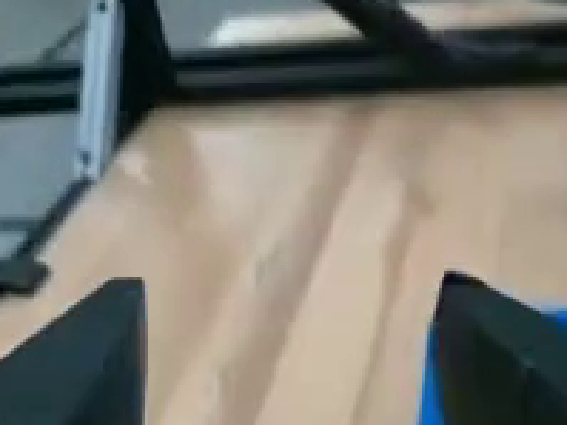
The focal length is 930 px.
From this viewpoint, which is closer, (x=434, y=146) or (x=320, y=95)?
(x=434, y=146)

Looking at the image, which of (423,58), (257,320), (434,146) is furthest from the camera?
(423,58)

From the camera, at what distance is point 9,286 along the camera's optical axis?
1.714ft

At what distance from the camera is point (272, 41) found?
2.438 ft

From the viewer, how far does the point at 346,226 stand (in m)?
0.523

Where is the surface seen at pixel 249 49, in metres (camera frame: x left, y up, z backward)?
(0.028, 0.128, -0.717)

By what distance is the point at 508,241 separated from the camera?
1.596ft

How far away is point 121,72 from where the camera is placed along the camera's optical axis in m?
0.689

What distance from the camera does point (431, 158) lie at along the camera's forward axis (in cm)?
57.0

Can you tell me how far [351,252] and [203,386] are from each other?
0.118 meters

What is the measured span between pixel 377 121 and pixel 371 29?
2.70 inches

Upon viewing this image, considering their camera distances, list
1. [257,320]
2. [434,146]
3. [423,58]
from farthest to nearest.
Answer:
1. [423,58]
2. [434,146]
3. [257,320]

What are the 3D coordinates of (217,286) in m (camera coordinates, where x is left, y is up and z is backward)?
(0.036, -0.039, -0.496)

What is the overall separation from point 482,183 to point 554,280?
98 mm

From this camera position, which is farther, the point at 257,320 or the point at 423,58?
the point at 423,58

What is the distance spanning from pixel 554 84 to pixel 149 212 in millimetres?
280

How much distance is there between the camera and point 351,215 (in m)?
0.533

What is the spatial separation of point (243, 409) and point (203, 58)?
38.0cm

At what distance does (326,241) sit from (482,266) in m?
0.088

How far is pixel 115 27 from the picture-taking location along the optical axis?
0.658m

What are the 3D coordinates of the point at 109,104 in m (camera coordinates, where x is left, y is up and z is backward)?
(0.127, 0.079, -0.657)

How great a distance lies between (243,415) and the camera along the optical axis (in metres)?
0.412
